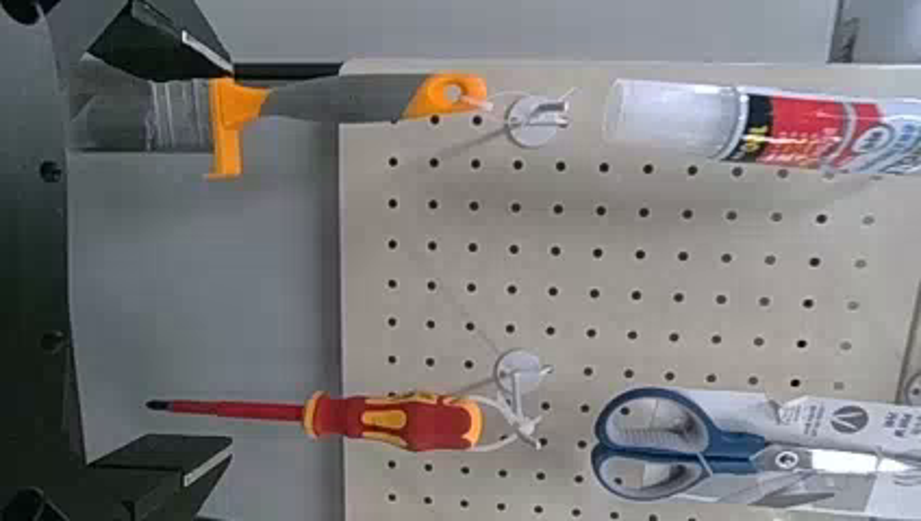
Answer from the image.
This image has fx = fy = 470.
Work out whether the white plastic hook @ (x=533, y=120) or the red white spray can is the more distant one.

The white plastic hook.

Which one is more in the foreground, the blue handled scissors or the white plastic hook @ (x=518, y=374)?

The blue handled scissors.

